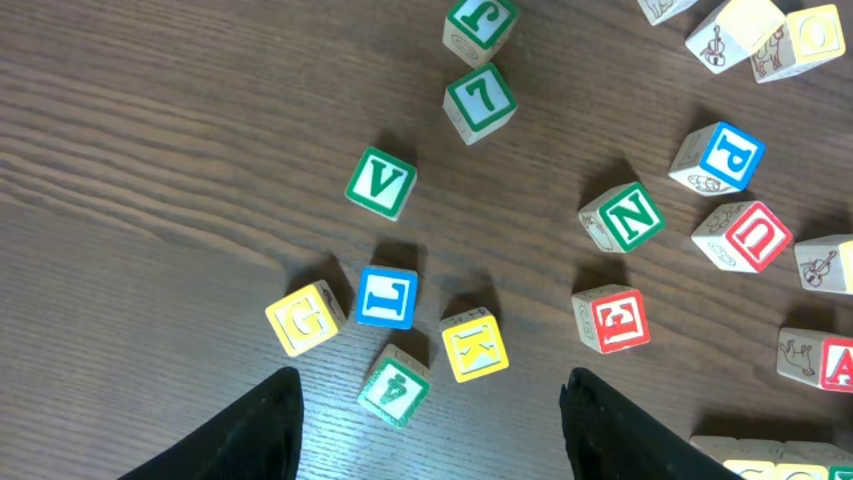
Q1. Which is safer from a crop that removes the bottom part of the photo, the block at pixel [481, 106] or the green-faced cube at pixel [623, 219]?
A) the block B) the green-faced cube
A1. A)

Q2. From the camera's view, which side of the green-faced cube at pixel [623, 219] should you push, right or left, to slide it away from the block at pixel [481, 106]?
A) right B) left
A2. B)

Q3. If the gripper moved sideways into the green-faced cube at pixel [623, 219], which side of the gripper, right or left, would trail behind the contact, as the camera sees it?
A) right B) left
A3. B)

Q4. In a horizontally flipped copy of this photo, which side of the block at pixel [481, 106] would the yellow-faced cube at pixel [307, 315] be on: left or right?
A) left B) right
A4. B)

